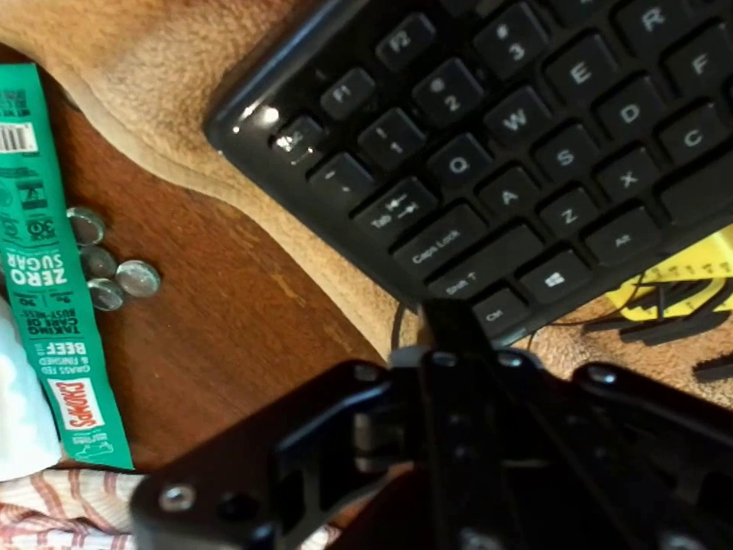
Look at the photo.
Input: So how far away from us is the Ctrl key in this picture?
Output: 19.9 cm
Input: Need depth of the Shift key from the camera.
Output: 18.4 cm
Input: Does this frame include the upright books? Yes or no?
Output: No
